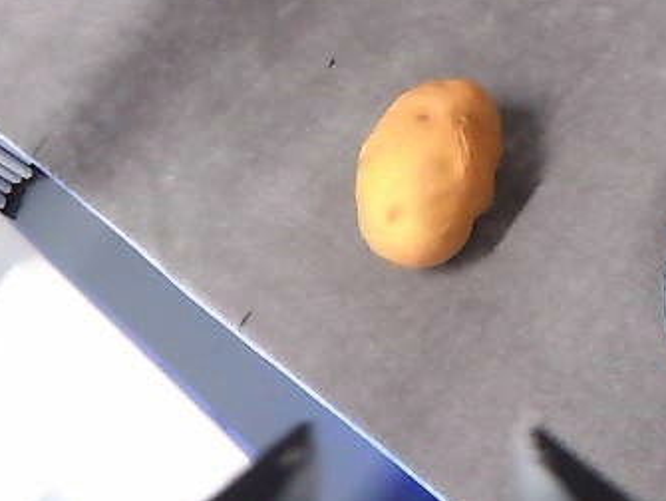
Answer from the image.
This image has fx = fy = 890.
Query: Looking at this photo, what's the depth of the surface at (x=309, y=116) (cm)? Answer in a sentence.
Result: In camera coordinates, the surface at (x=309, y=116) has a depth of 51.5cm.
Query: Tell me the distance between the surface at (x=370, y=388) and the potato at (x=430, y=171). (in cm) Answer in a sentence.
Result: The potato at (x=430, y=171) lies at a distance from the surface at (x=370, y=388) of about 10.9cm.
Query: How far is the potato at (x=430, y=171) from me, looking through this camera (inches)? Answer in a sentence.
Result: The potato at (x=430, y=171) sits 15.7in from the camera.
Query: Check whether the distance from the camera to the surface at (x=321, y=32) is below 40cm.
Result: No
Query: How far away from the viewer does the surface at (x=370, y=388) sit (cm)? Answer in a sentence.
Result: The estimated depth of the surface at (x=370, y=388) from the camera is 42.8cm.
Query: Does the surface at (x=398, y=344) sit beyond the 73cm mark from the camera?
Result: No
